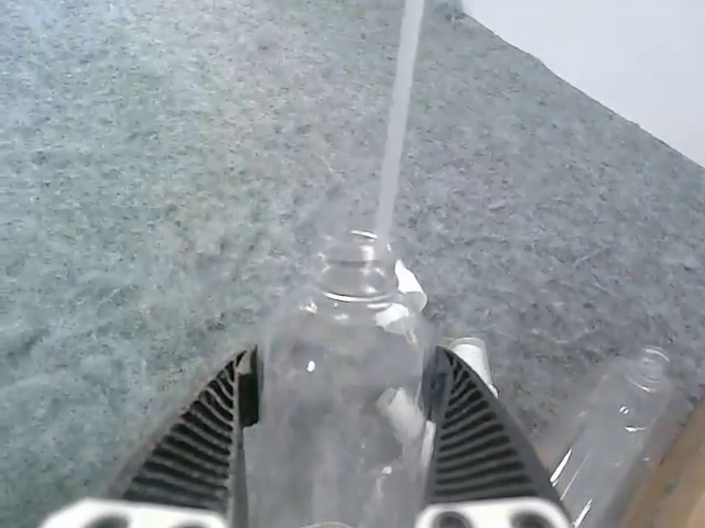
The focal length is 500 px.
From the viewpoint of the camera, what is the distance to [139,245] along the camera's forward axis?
26.1 centimetres

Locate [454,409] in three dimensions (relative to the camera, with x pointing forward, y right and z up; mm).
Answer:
(104, 19, -30)

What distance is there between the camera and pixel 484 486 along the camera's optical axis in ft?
0.27

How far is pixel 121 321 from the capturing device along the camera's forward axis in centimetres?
23.7

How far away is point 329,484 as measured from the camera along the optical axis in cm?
14.3

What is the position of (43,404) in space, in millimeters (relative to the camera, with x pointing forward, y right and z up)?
(207, -133, -58)

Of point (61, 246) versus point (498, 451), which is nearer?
point (498, 451)

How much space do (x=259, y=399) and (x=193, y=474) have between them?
0.143ft

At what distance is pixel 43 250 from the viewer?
0.814 feet

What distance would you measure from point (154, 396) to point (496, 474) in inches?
6.94

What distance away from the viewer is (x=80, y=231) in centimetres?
25.9

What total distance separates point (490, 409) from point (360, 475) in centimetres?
5.7

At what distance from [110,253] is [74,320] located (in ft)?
0.13

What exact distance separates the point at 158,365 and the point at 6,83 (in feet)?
0.77

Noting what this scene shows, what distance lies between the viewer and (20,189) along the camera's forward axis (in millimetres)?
268

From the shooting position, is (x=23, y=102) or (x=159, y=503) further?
(x=23, y=102)

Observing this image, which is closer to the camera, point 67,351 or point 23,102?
point 67,351

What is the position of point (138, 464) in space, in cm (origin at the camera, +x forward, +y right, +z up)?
(8.3, -3.7, -3.3)

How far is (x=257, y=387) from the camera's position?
124 millimetres

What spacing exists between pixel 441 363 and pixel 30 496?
170mm

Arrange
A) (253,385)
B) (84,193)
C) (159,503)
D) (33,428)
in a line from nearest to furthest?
(159,503), (253,385), (33,428), (84,193)

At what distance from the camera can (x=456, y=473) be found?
0.285 ft

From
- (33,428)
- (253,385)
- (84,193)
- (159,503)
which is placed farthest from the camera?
(84,193)
